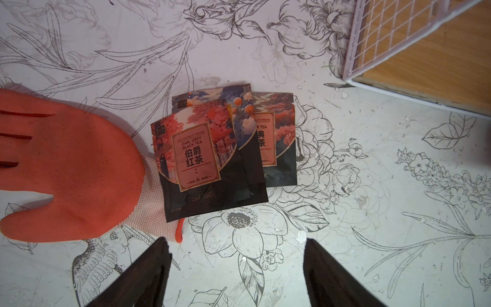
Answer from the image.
In the photo, the orange glove at (66, 165) is found to the left of the gripper.
The remaining forward travel before the fingers are even with the orange glove at (66, 165) is three inches.
